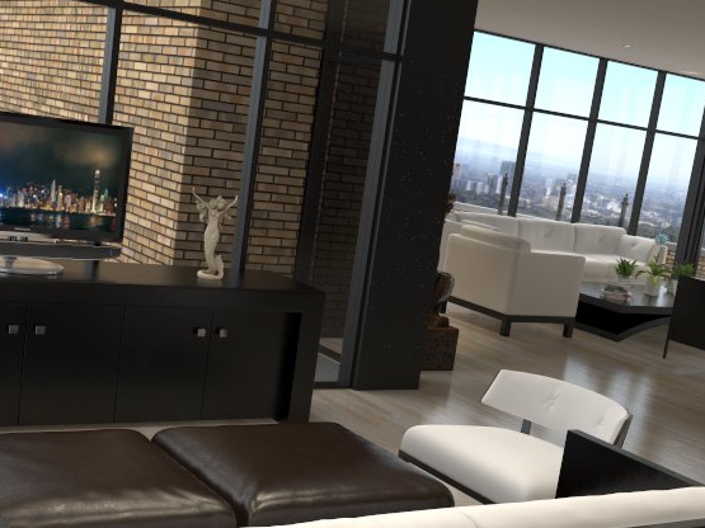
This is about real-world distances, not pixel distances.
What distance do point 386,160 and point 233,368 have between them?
1.74 metres

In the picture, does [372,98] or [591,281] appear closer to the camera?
[372,98]

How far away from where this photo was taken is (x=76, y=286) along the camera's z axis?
517cm

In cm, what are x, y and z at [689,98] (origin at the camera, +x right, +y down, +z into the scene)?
(414, -203, 1386)

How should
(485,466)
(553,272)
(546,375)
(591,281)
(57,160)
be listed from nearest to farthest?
(485,466), (57,160), (546,375), (553,272), (591,281)

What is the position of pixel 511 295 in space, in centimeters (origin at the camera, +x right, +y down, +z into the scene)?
(137, 27, 961)

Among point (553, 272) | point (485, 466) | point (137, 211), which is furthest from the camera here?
point (553, 272)

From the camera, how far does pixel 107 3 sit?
18.9ft

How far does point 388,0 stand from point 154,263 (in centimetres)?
206

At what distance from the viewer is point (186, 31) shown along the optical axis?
239 inches

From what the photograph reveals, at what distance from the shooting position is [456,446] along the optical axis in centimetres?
443

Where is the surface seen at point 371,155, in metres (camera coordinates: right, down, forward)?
(0.12, -0.65, 6.82)

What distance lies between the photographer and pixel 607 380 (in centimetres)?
839

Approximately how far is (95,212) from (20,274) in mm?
519

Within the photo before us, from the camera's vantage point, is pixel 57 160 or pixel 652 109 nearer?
pixel 57 160

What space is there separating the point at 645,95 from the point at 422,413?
26.4 feet

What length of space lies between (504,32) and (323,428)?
27.2ft

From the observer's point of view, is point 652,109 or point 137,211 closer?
point 137,211

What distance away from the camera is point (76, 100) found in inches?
230

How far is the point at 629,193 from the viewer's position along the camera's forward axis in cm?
1362

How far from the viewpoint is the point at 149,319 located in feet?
18.0

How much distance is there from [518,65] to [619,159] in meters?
1.96

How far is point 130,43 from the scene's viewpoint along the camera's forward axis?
5.92 meters
